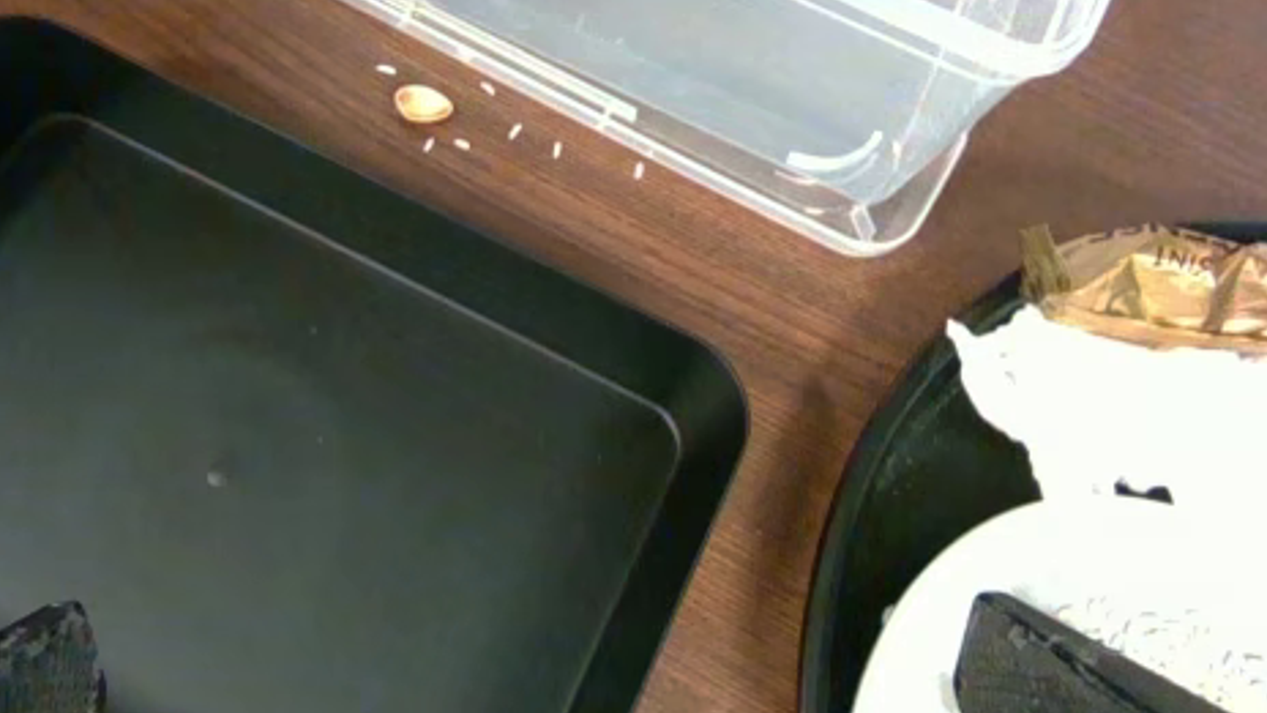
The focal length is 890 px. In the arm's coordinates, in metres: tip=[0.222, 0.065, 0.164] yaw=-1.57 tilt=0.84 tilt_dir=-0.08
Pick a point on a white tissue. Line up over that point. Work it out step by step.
White tissue: at (1140, 416)
Going straight down, the gripper lands at: (482, 673)
Error right in the picture ≈ 0.200 m
Error up in the picture ≈ 0.074 m
Picture right, in the arm's axes = (cos(yaw), sin(yaw)) = (cos(-1.57), sin(-1.57)) = (0.001, -1.000)
Picture up, in the arm's axes = (-sin(yaw), cos(yaw)) = (1.000, 0.001)
Move = error right · picture right + error up · picture up = 0.200 · (0.001, -1.000) + 0.074 · (1.000, 0.001) = (0.074, -0.200) m
Target = tip + move = (0.222, 0.065) + (0.074, -0.200) = (0.296, -0.135) m
Distance to move = √(0.074² + (-0.200)²) = 0.213 m
Lined up already (within 0.02 m)? 0.213 ≥ 0.02, so no
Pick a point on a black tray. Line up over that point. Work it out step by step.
Black tray: at (94, 361)
Going straight down, the gripper lands at: (482, 673)
Error right in the picture ≈ -0.126 m
Error up in the picture ≈ 0.091 m
Picture right, in the arm's axes = (cos(yaw), sin(yaw)) = (cos(-1.57), sin(-1.57)) = (0.001, -1.000)
Picture up, in the arm's axes = (-sin(yaw), cos(yaw)) = (1.000, 0.001)
Move = error right · picture right + error up · picture up = -0.126 · (0.001, -1.000) + 0.091 · (1.000, 0.001) = (0.091, 0.126) m
Target = tip + move = (0.222, 0.065) + (0.091, 0.126) = (0.313, 0.191) m
Distance to move = √(0.091² + 0.126²) = 0.155 m
Lined up already (within 0.02 m)? 0.155 ≥ 0.02, so no
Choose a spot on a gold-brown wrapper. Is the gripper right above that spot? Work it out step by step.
Gold-brown wrapper: at (1164, 288)
Going straight down, the gripper lands at: (482, 673)
Error right in the picture ≈ 0.200 m
Error up in the picture ≈ 0.108 m
Picture right, in the arm's axes = (cos(yaw), sin(yaw)) = (cos(-1.57), sin(-1.57)) = (0.001, -1.000)
Picture up, in the arm's axes = (-sin(yaw), cos(yaw)) = (1.000, 0.001)
Move = error right · picture right + error up · picture up = 0.200 · (0.001, -1.000) + 0.108 · (1.000, 0.001) = (0.108, -0.200) m
Target = tip + move = (0.222, 0.065) + (0.108, -0.200) = (0.330, -0.135) m
Distance to move = √(0.108² + (-0.200)²) = 0.227 m
Lined up (within 0.02 m)? 0.227 ≥ 0.02, so no
